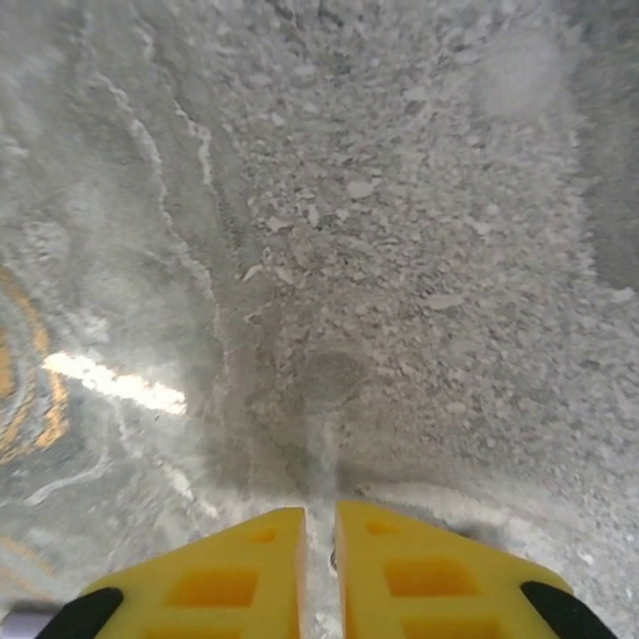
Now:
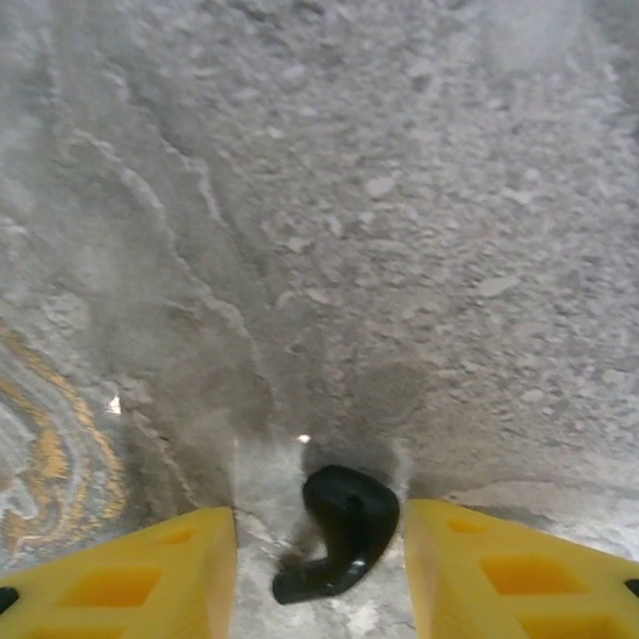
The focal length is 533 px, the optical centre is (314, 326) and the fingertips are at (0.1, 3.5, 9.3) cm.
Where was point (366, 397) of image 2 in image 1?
[308, 378]
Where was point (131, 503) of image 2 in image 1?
[65, 436]
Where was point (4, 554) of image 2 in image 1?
out of view
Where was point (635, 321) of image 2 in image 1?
[555, 359]
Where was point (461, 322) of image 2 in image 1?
[406, 327]
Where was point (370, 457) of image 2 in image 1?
[300, 436]
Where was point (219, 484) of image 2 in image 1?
[154, 433]
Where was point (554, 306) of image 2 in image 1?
[489, 330]
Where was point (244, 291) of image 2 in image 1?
[218, 256]
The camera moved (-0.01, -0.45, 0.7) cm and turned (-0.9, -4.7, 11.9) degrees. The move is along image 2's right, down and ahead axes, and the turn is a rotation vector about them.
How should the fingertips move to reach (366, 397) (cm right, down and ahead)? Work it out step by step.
In image 1: (308, 378)
Lens distortion: small
Corrected for the turn = (308, 378) rotated by (0.9, 4.7, -11.9) degrees = (361, 365)
Shift in y = 365 − 397 = -32 px
Pixels from centre = 365 − 326 = 39 px
Depth = (focal length × move down − pixels from centre × move ahead) / shift = (533 × (-0.45) − 39 × 0.7) / (-32) = (-239.85 − 27.3) / (-32) = -267.15 / (-32) = 8.3 cm
Right of the camera = (x − centre x) × depth / focal length = (366 − 314) × 8.3 / 533 = 0.8 cm
Down from the camera = (y − centre y) × depth / focal length = (397 − 326) × 8.3 / 533 = 1.1 cm
From the fingertips = (right, down, depth) − fingertips = (0.8, 1.1, 8.3) − (0.1, 3.5, 9.3) = (0.7, -2.4, -1.0) cm
If I closed now, would that point be between the fingertips? no
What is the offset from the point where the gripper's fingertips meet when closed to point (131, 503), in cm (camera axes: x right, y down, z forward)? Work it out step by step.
In image 1: (65, 436)
Lens distortion: small
Corrected for the turn = (65, 436) rotated by (0.9, 4.7, -11.9) degrees = (143, 467)
Shift in y = 467 − 503 = -36 px
Pixels from centre = 467 − 326 = 141 px
Depth = (focal length × move down − pixels from centre × move ahead) / shift = (533 × (-0.45) − 141 × 0.7) / (-36) = (-239.85 − 98.7) / (-36) = -338.55 / (-36) = 9.4 cm
Right of the camera = (x − centre x) × depth / focal length = (131 − 314) × 9.4 / 533 = -3.2 cm
Down from the camera = (y − centre y) × depth / focal length = (503 − 326) × 9.4 / 533 = 3.1 cm
From the fingertips = (right, down, depth) − fingertips = (-3.2, 3.1, 9.4) − (0.1, 3.5, 9.3) = (-3.3, -0.4, 0.1) cm
If I closed now, would that point be between the fingertips? maybe
